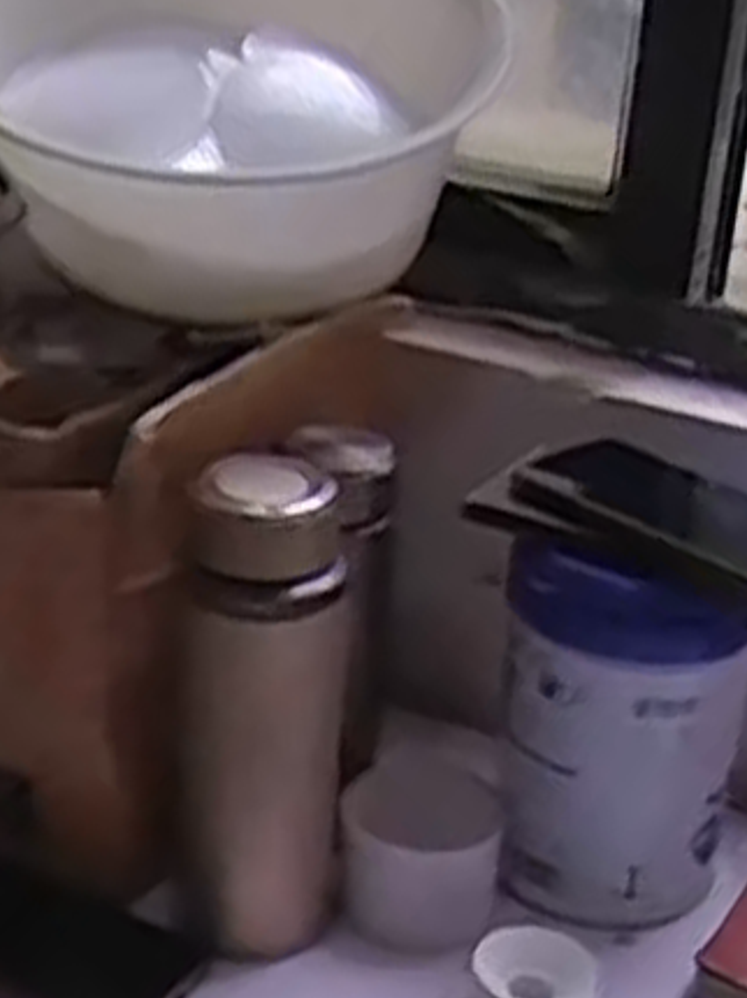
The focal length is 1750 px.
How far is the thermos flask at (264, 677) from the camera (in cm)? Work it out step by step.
Edge pixels: (271, 453), (255, 960)
True size ≈ 24.3 cm
Size in the image = √((271 − 255)² + (960 − 453)²) = 507 px
Depth = focal length × true size / size in the image = 1750 × 24.3 / 507 = 83.9 cm
